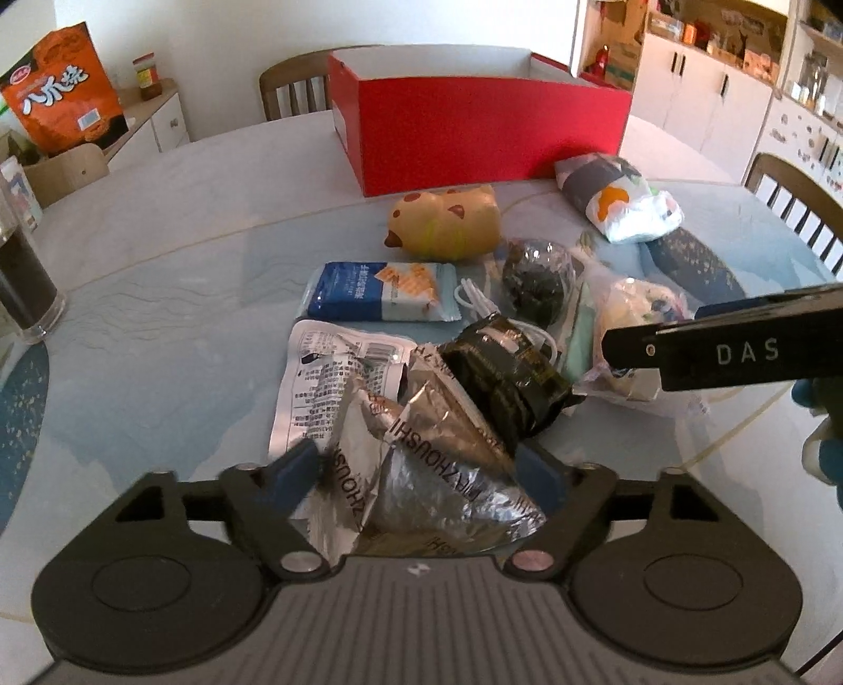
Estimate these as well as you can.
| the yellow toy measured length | 72 millimetres |
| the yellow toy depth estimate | 233 millimetres |
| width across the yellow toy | 43 millimetres |
